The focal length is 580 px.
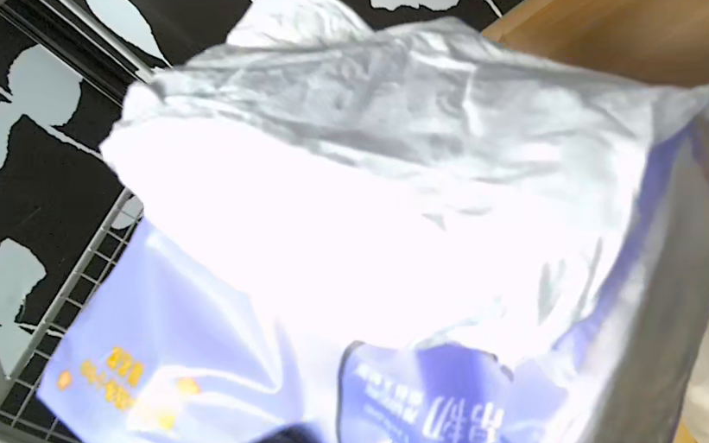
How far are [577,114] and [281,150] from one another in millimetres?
56

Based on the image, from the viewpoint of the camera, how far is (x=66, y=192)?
80.0 cm

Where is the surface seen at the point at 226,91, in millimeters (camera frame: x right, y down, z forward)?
(-25, -25, 133)

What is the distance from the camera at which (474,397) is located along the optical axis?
0.103 m

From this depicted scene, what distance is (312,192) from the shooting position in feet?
0.378

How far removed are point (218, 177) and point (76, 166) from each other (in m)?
0.740

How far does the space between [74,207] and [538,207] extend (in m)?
0.790

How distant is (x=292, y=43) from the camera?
148mm

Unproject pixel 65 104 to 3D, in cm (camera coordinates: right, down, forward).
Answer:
(-32.7, -12.9, 80.5)

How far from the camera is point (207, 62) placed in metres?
0.148

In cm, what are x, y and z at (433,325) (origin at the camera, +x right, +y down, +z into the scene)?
(1.5, 1.8, 10.7)

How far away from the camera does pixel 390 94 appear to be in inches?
4.76

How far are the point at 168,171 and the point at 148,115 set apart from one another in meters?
0.013

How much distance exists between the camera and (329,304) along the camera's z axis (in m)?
0.119

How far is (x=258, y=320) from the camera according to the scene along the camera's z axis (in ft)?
0.433

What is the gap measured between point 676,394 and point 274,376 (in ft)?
0.274

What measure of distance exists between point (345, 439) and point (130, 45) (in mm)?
725

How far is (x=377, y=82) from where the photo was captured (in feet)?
0.408
